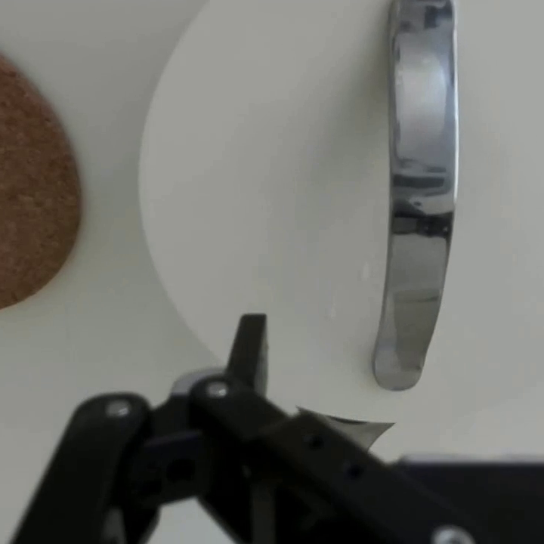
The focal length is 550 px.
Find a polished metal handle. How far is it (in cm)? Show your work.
Position in the image: (412, 251)
Opposite edges: (390, 193), (455, 196)
Size in pixels = sqrt((455 - 390)^2 + (196 - 193)^2) = 65 px
True size ≈ 2.0 cm
Distance = focal length * true size / size in pixels = 550 * 2.0 / 65 = 16.9 cm
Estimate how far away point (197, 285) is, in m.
0.224
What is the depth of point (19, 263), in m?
0.350
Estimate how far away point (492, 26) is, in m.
0.184
